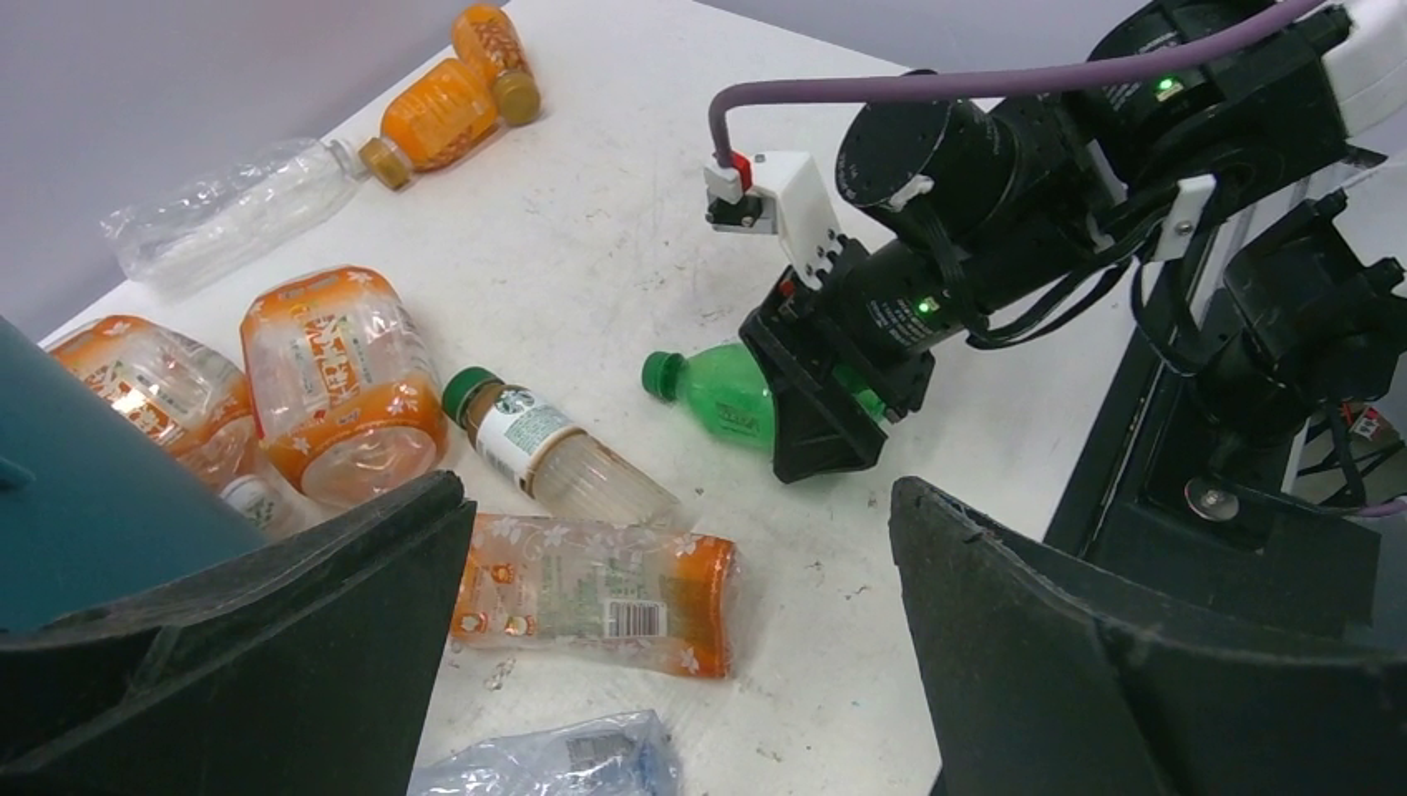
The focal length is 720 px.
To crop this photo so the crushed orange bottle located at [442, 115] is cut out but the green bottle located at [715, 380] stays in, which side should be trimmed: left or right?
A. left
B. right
A. left
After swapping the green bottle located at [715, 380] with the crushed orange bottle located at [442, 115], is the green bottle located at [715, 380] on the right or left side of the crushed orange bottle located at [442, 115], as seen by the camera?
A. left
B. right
A. left
